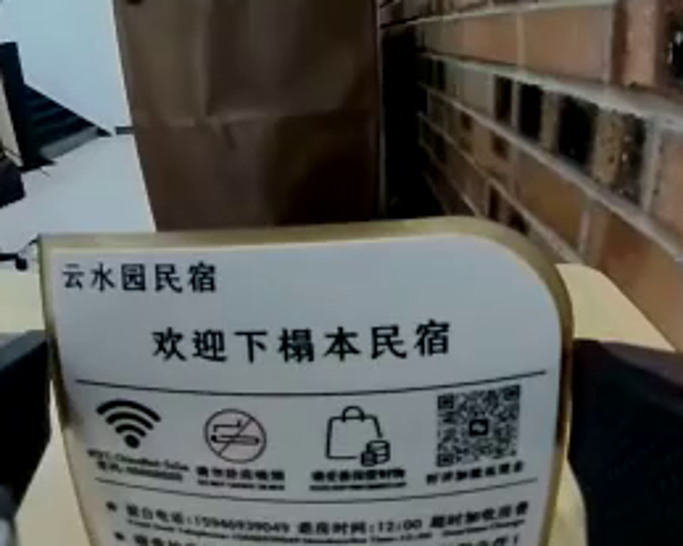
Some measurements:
Is the brown cabinet at pixel (x=251, y=67) more remote from the camera than pixel (x=312, y=156)?

No.

Is the stand at pixel (x=299, y=431) more remote from the camera than pixel (x=46, y=170)?

No.

Is pixel (x=22, y=220) more remote from the camera than pixel (x=199, y=207)?

Yes.

Is pixel (x=605, y=69) more remote from the camera than pixel (x=452, y=473)?

Yes.

